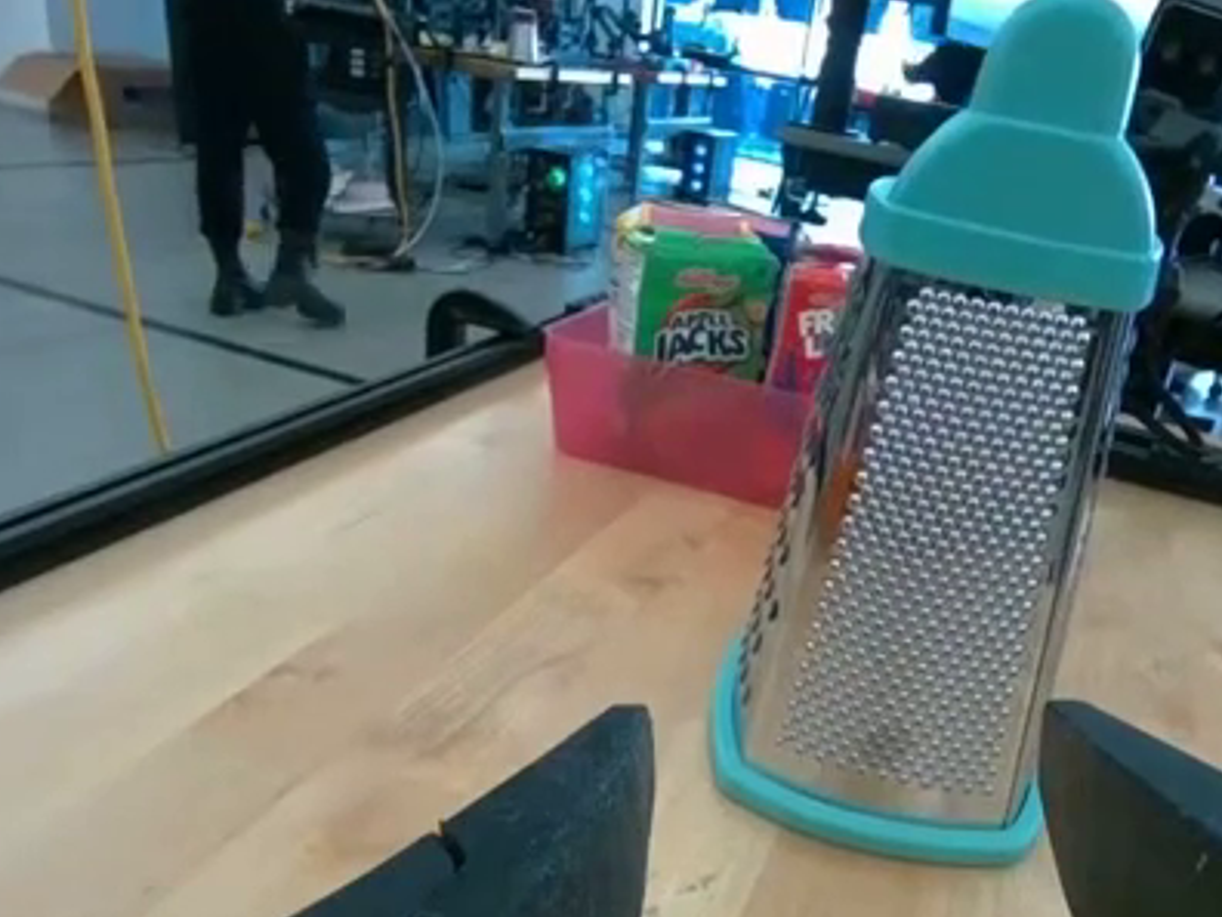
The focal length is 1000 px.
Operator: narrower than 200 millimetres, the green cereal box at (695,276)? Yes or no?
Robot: yes
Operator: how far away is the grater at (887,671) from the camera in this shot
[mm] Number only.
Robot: 305
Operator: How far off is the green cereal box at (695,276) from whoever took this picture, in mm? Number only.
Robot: 534
